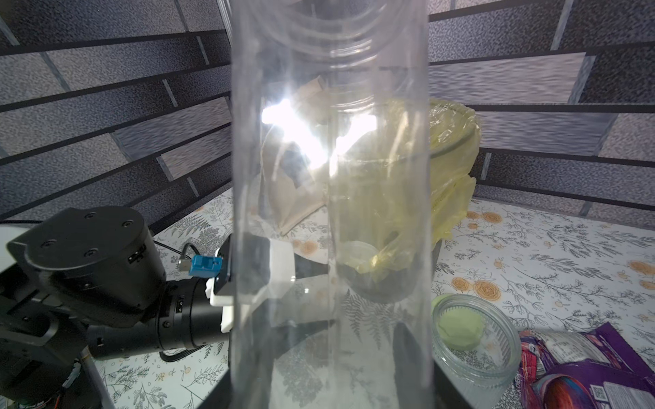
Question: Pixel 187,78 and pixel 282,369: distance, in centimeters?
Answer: 88.0 cm

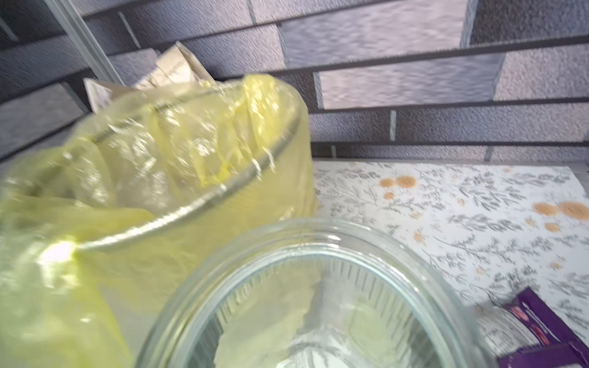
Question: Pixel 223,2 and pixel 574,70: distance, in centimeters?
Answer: 68.0 cm

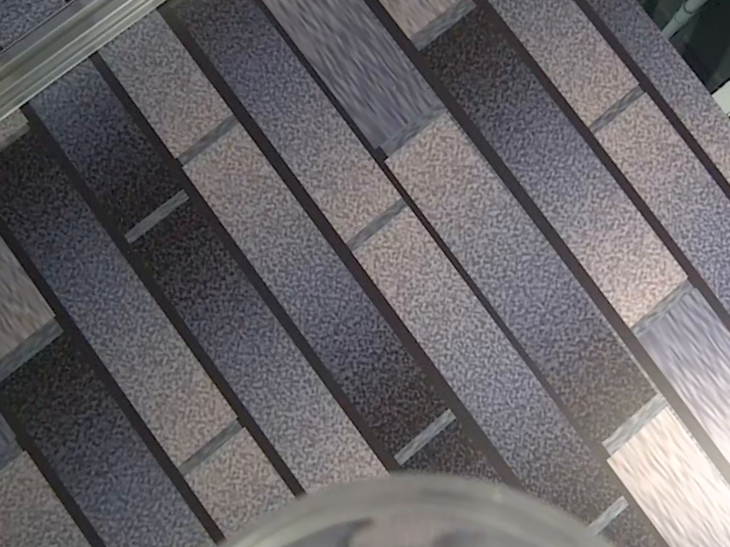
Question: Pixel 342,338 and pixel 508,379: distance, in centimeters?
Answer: 16.8 cm

